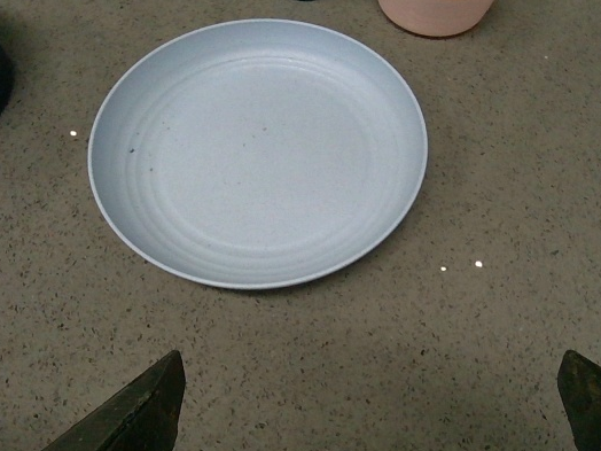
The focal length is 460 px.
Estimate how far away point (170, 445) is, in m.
0.092
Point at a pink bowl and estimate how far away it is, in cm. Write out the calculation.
Position in the image: (428, 7)
Edge pixels: (381, 8), (489, 8)
Span in pixels = 489 - 381 = 108 px
Actual span ≈ 8.8 cm
Depth = focal length × actual span / span in pixels = 460 × 8.8 / 108 = 37.5 cm
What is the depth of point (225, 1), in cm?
40.3
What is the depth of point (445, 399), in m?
0.254
